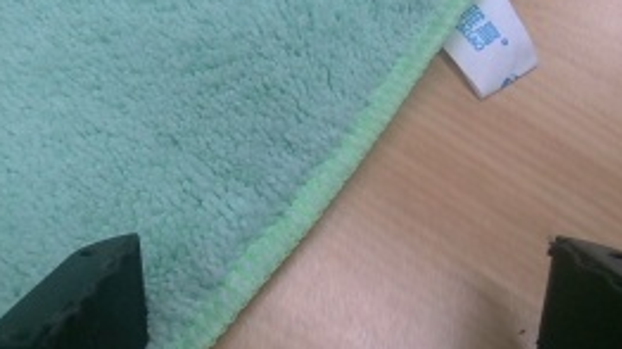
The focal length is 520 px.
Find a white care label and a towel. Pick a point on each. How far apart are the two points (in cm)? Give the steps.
White care label: pixel (490, 46), depth ~ 13.2 cm
Towel: pixel (60, 98), depth ~ 10.5 cm
Difference across the image ~ 10.0 cm
Depth difference = 13.2 - 10.5 = 2.7 cm
Straight-line distance = sqrt(difference across the image**2 + depth difference**2) = sqrt(10.0**2 + 2.7**2) = 10.4 cm
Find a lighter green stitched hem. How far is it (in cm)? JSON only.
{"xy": [269, 250], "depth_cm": 9.6}
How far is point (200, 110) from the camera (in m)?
0.105
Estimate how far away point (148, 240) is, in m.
0.095
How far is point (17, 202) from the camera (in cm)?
9.7
